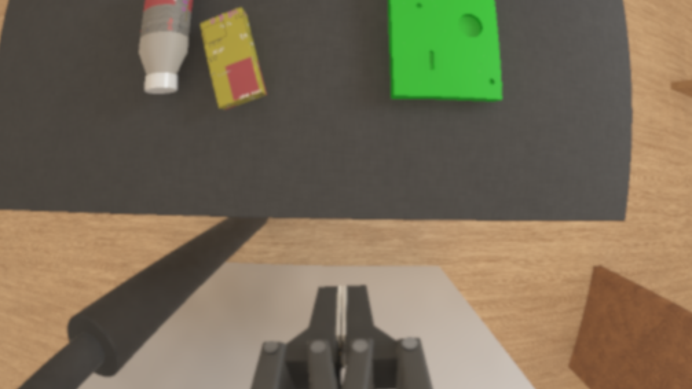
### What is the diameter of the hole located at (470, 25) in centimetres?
About 2.4 cm

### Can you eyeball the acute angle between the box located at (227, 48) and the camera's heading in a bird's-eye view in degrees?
About 17°

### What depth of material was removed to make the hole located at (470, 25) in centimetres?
About 0.6 cm

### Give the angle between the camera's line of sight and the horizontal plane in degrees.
About 83°

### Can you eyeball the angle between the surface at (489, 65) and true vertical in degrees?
About 90°

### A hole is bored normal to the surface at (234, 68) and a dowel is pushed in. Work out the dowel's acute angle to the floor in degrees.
About 90°

